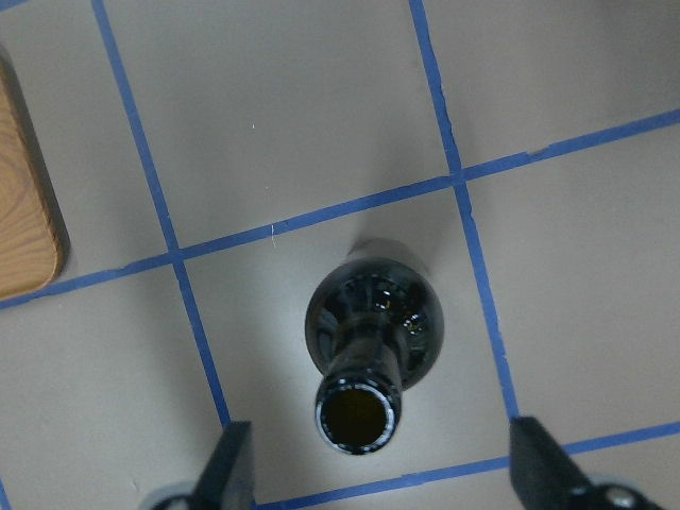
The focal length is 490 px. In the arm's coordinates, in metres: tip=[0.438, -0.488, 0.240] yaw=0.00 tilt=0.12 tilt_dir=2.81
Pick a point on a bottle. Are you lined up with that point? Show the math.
Bottle: pixel (357, 350)
Spot straight below the gripper: (381, 406)
Gap right in the picture ≈ -0.011 m
Gap up in the picture ≈ 0.014 m
Picture right, in the arm's axes = (cos(yaw), sin(yaw)) = (cos(0.00), sin(0.00)) = (1.000, 0.000)
Picture up, in the arm's axes = (-sin(yaw), cos(yaw)) = (0.000, 1.000)
Move = gap right × picture right + gap up × picture up = -0.011 × (1.000, 0.000) + 0.014 × (0.000, 1.000) = (-0.011, 0.014) m
Goal = tip + move = (0.438, -0.488) + (-0.011, 0.014) = (0.427, -0.474) m
Length of the move = √((-0.011)² + 0.014²) = 0.018 m
Lined up (within 0.02 m)? 0.018 < 0.02, so yes
